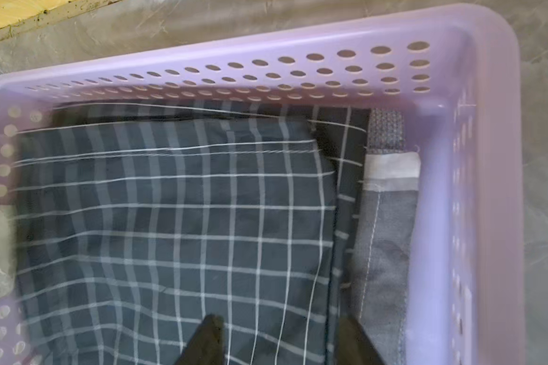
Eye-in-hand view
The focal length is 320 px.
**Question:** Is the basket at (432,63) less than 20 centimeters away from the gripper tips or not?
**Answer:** yes

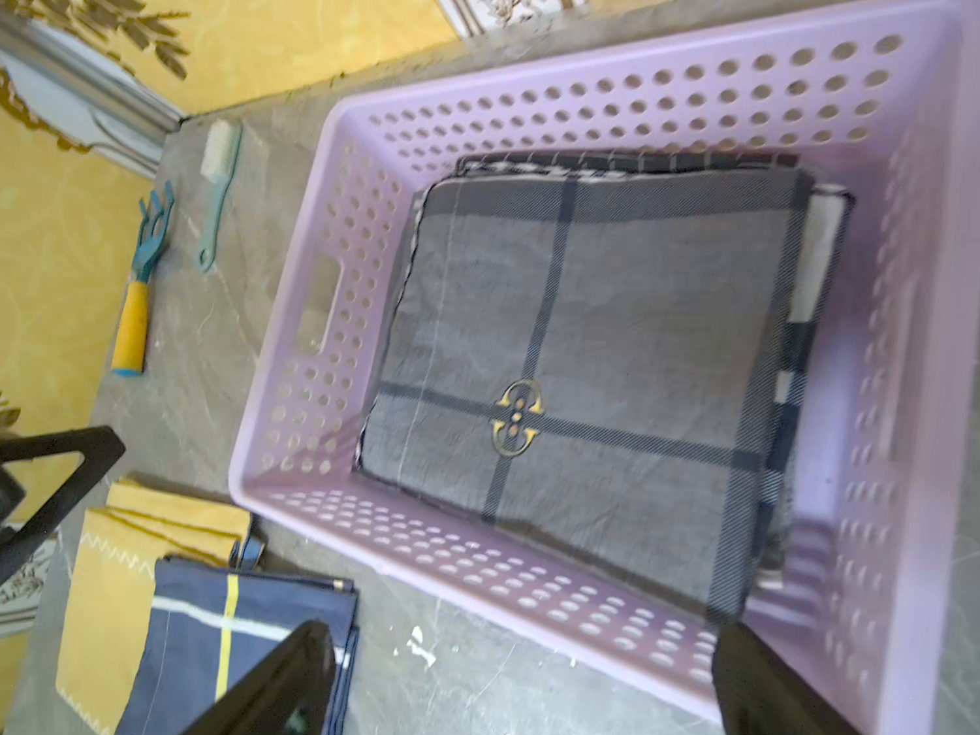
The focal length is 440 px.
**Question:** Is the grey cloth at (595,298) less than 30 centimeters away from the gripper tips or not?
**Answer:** yes

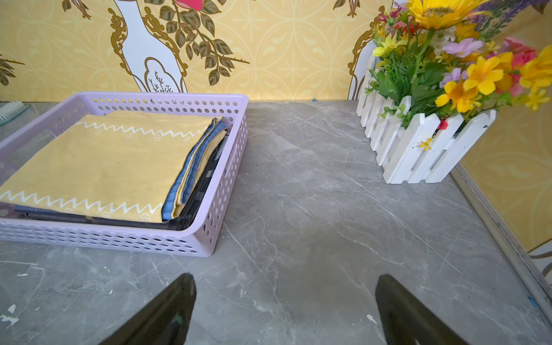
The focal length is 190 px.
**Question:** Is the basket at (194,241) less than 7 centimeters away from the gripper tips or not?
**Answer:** no

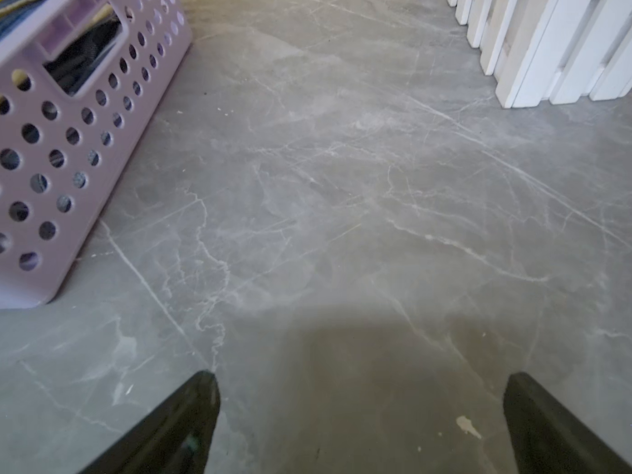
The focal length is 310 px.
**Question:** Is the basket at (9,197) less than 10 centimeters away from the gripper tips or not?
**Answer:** no

